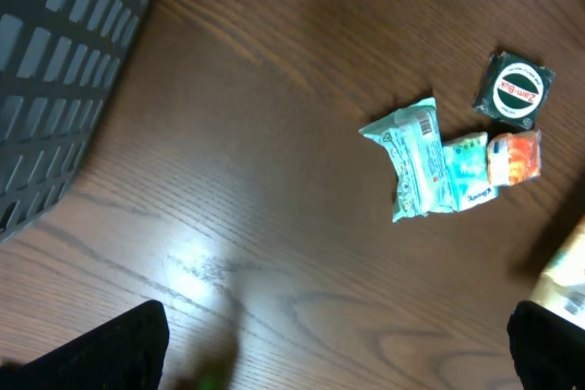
From this photo, how wide is the snack bag near (513, 148) (cm)? Number only. 5.5
Which sits further from the lens, the grey slotted basket or the snack bag near (513, 148)? snack bag
